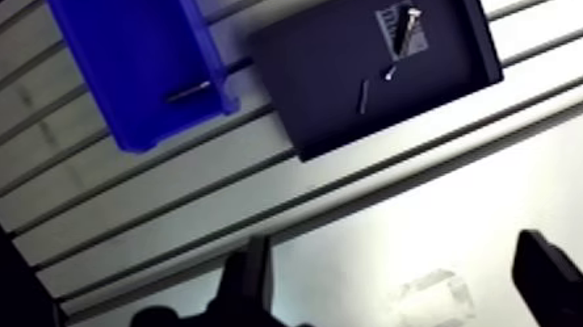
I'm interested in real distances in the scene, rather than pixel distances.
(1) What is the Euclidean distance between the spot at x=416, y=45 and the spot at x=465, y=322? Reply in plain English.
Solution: Looks like 0.335 m.
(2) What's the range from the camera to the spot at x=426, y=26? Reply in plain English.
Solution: Approximately 0.446 m.
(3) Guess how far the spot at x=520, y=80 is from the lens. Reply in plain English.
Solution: Roughly 0.472 m from the viewpoint.
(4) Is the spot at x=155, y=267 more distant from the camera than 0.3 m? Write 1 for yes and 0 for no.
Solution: 1
